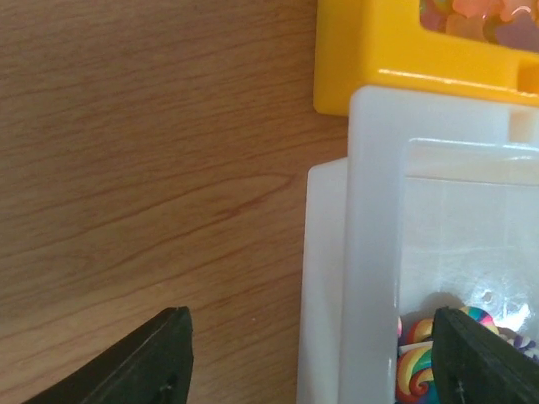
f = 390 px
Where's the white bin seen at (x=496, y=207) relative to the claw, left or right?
right
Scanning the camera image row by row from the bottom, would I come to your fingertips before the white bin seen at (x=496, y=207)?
yes
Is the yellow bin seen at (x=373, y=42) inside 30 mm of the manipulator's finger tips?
no
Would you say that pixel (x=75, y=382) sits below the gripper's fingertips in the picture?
yes
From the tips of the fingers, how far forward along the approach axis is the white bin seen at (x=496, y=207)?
76 mm
